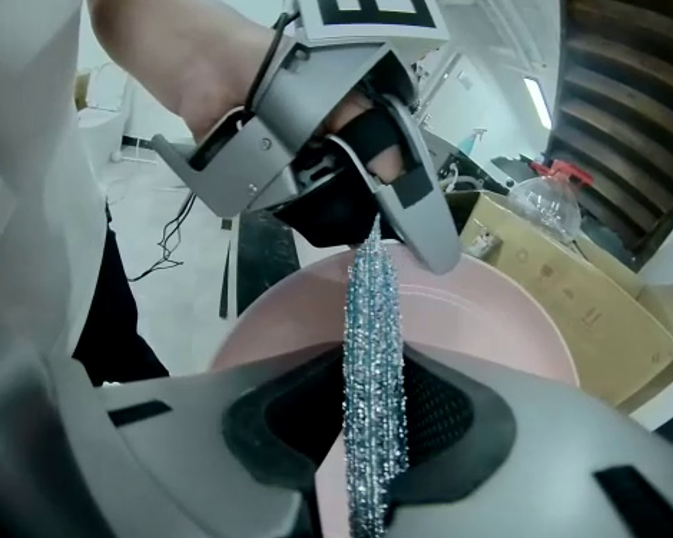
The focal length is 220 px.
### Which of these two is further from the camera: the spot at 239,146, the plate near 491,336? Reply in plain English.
The more distant is the plate near 491,336.

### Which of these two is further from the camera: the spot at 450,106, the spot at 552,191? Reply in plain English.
The spot at 450,106 is farther.

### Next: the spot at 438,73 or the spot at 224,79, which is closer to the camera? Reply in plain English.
It looks like the spot at 224,79 is nearer.

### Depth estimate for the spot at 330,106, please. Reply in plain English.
I'd say 8.2 cm.

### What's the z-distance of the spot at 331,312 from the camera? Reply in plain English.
Approximately 16.0 cm.

